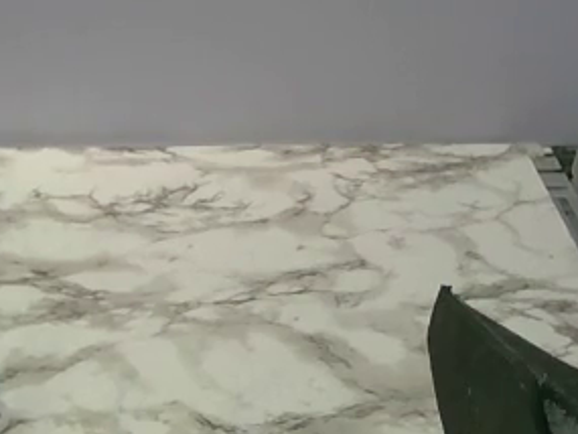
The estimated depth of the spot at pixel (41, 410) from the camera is 504 mm.
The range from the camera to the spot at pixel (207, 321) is 577 mm.
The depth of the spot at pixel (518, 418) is 106 mm.
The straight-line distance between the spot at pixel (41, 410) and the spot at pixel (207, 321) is 134 mm.
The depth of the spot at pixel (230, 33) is 730 mm.
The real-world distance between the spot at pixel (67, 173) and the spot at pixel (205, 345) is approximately 269 mm.
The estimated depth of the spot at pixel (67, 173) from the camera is 738 mm.
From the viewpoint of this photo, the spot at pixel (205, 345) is 557 mm away.
